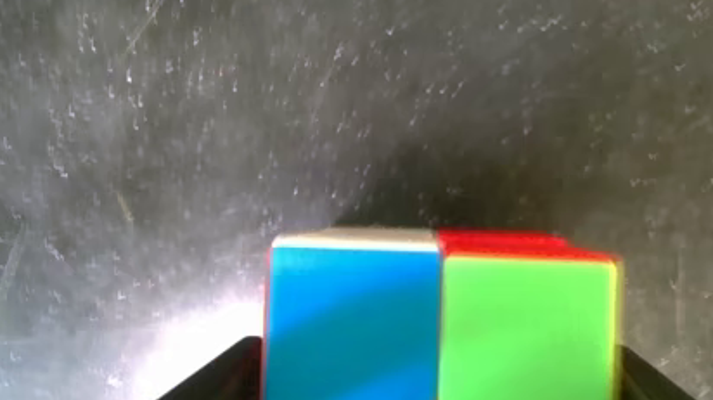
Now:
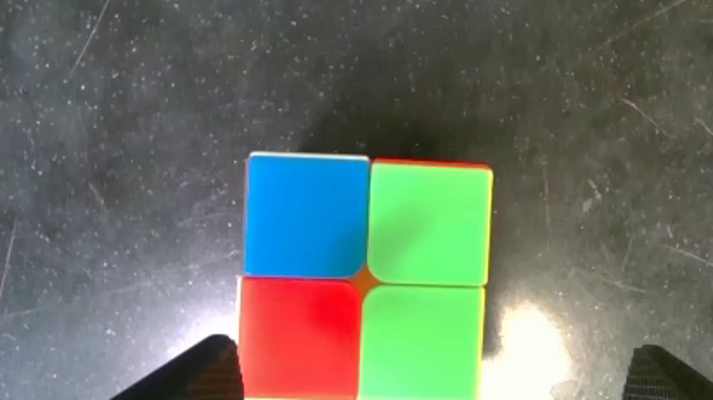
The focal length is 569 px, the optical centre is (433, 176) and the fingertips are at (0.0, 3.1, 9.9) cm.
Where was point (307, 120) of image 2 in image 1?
[390, 152]
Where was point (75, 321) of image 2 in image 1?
[73, 361]
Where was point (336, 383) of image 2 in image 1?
out of view
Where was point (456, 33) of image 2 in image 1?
[587, 68]
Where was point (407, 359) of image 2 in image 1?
out of view
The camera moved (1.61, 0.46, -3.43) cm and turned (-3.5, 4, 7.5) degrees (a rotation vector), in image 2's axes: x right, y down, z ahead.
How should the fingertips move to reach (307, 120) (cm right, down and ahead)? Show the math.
Match in image 1: (390, 152)
Lens distortion: small
Corrected for the turn = (390, 152) rotated by (3.5, -4, -7.5) degrees = (345, 125)
Disparity in x = 345 - 307 = 38 px
Pixels from centre = 345 - 433 = -88 px
Depth = (focal length * move right - pixels from centre * move ahead) / disparity = (569 * 1.61 - (-88) * (-3.43)) / 38 = (916.09 - 301.84) / 38 = 614.25 / 38 = 16.2 cm
Right of the camera = (x - centre x) * depth / focal length = (307 - 433) * 16.2 / 569 = -3.6 cm
Down from the camera = (y - centre y) * depth / focal length = (120 - 176) * 16.2 / 569 = -1.6 cm
Offset = (right, down, depth) - fingertips = (-3.6, -1.6, 16.2) - (0.0, 3.1, 9.9) = (-3.6, -4.7, 6.3) cm
If I closed now, would that point be between the fingertips? no
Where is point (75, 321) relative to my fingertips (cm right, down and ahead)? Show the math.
Match in image 1: (73, 361)
Lens distortion: small
Corrected for the turn = (73, 361) rotated by (3.5, -4, -7.5) degrees = (49, 380)
Disparity in y = 380 - 321 = 59 px
Pixels from centre = 380 - 176 = 204 px
Depth = (focal length * move down - pixels from centre * move ahead) / disparity = (569 * 0.46 - 204 * (-3.43)) / 59 = (261.74 - (-699.72)) / 59 = 961.46 / 59 = 16.3 cm
Right of the camera ≈ -10.4 cm
Down from the camera ≈ 4.2 cm
Offset = (right, down, depth) - fingertips = (-10.4, 4.2, 16.3) - (0.0, 3.1, 9.9) = (-10.4, 1.1, 6.4) cm
If I closed now, would that point be between the fingertips? no
